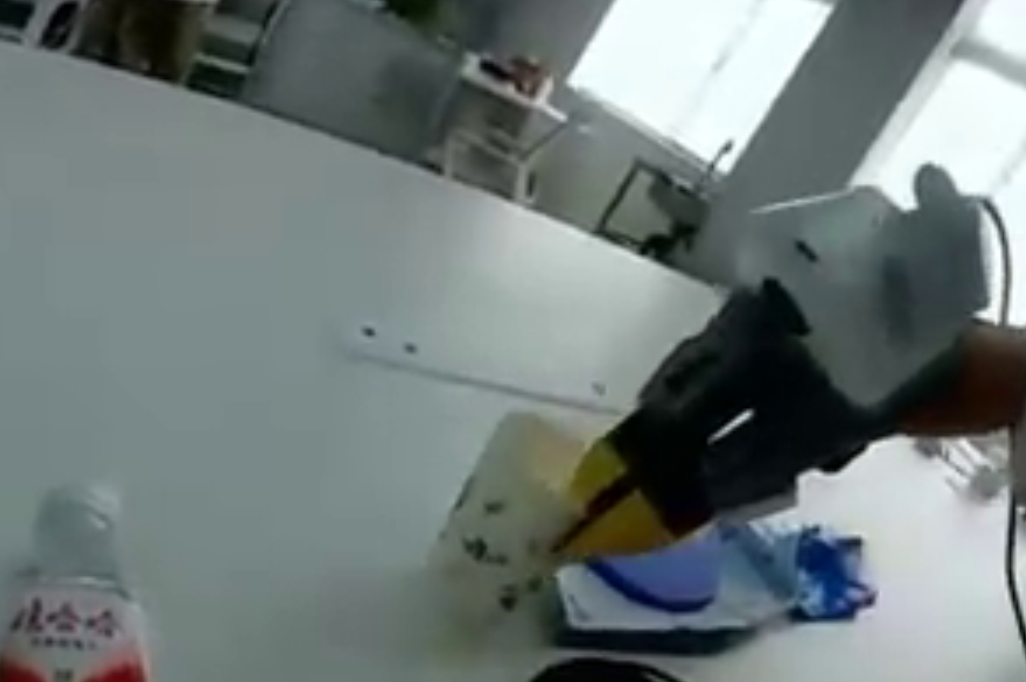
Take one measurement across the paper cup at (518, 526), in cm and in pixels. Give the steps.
Real size ≈ 4.3 cm
Endpoints: (461, 497), (551, 543)
Apparent size = √((551 - 461)² + (543 - 497)²) = 101 px
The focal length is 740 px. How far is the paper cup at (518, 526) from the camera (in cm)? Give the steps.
Depth = focal length × real size / apparent size = 740 × 4.3 / 101 = 31.5 cm
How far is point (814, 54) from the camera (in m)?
2.985
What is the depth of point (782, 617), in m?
0.504
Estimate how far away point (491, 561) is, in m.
0.307
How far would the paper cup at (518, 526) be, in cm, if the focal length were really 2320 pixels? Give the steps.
Depth = focal length × real size / apparent size = 2320 × 4.3 / 101 = 98.8 cm
